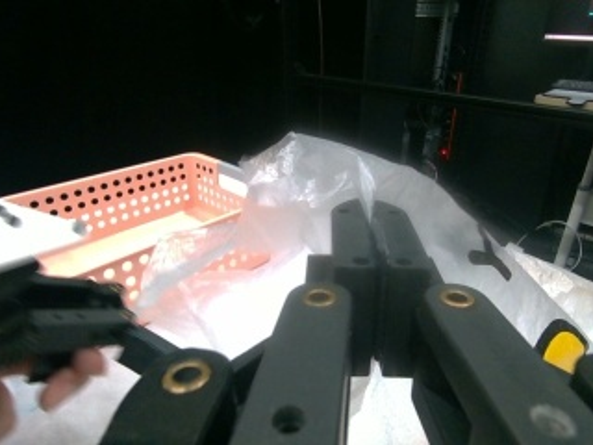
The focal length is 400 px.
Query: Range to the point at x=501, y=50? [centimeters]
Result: It's 170 centimeters away.
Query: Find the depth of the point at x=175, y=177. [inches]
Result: About 23 inches from the camera.
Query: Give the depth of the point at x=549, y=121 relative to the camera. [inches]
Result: Maybe 36 inches.
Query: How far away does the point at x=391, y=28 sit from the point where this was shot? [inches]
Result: 57 inches.
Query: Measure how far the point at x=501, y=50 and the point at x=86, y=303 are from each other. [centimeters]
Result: 196 centimeters
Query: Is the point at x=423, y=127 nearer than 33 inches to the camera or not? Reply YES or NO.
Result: NO
